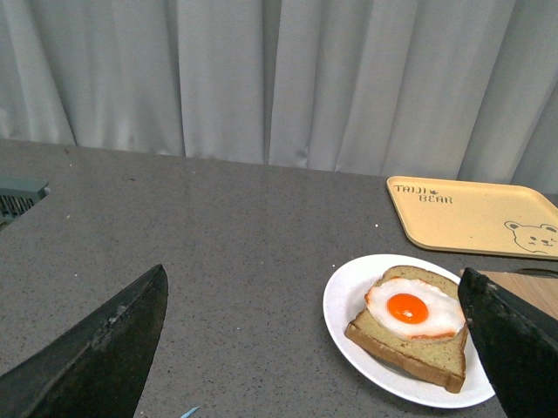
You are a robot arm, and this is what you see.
(1) Estimate the left/right move needed to align the gripper with the plate near x=344, y=305.
Solution: The left-right offset of the plate near x=344, y=305 with respect to the end effector is 0.068 m to the right.
(2) In the picture from the camera on the wrist, what's the up/down difference between the plate near x=344, y=305 and the gripper's direction line?
Solution: To bring the jaws onto the plate near x=344, y=305 vertically in the wrist view, the gripper should travel 0.231 m down.
(3) If the gripper moves 0.32 m in the direction it points, is it still short of the plate near x=344, y=305, or not? Write 1 for yes and 0 for no.
Solution: 0
